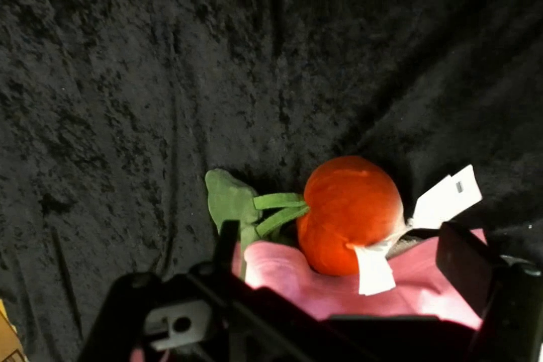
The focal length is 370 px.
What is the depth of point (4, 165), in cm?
43.7
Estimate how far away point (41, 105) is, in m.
0.380
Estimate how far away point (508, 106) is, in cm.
23.3
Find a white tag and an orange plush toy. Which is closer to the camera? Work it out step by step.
White tag: at (453, 195), depth: about 25.9 cm
Orange plush toy: at (353, 216), depth: about 22.0 cm
Comparison: 22.0 < 25.9
Closer: orange plush toy
